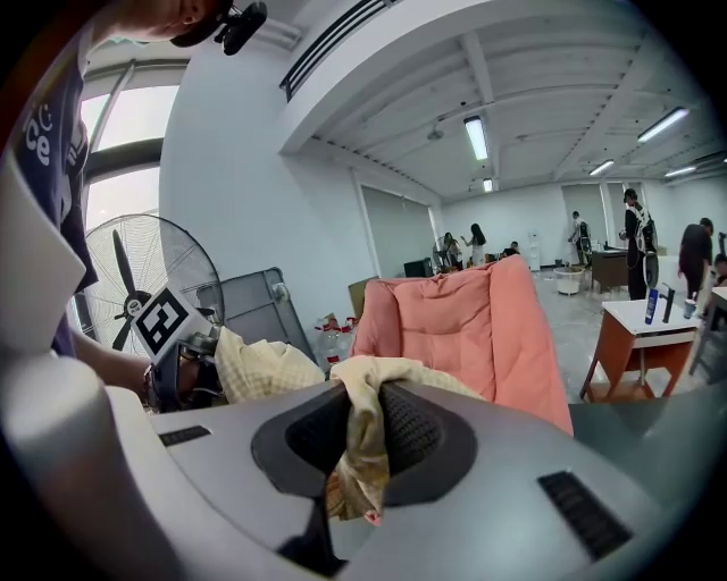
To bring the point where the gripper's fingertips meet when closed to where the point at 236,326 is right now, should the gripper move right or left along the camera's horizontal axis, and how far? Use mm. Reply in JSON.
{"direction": "left", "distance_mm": 976}

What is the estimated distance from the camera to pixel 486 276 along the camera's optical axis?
56.9 cm

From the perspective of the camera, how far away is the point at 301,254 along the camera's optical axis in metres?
1.793

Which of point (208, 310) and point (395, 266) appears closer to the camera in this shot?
point (208, 310)

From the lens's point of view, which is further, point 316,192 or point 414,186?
point 414,186

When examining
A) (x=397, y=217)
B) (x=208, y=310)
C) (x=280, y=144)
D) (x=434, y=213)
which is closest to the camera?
(x=208, y=310)

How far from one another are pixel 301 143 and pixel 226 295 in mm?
1812

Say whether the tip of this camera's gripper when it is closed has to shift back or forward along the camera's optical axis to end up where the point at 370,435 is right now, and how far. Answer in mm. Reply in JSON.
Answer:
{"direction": "back", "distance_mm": 20}

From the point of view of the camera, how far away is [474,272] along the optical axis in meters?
0.594

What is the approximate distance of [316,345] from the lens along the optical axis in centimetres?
157.4

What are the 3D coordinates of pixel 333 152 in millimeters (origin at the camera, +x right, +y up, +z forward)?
(-438, 2013, 2061)

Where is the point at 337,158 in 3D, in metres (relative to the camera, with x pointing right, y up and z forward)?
(-0.377, 1.957, 2.128)

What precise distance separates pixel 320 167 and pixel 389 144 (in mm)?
1212

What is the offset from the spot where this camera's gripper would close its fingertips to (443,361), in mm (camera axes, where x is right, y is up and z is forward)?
(312, -214, 489)

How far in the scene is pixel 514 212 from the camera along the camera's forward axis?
3867 millimetres

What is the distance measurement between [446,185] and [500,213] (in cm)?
185.3

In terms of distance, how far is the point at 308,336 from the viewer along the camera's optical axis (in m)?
1.551

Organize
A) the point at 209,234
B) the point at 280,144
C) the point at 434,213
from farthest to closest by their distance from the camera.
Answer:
the point at 434,213 → the point at 280,144 → the point at 209,234

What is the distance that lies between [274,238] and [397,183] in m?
3.043

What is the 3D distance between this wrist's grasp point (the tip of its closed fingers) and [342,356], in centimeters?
143.5

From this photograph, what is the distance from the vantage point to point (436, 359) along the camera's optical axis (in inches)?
24.04

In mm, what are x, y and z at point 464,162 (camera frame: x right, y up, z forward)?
(2240, 2884, 2974)

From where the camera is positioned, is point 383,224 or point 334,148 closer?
point 334,148

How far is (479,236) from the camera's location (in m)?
3.679

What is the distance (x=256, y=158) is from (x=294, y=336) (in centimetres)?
190.5

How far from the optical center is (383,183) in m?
3.131

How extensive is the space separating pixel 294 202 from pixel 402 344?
1875 millimetres
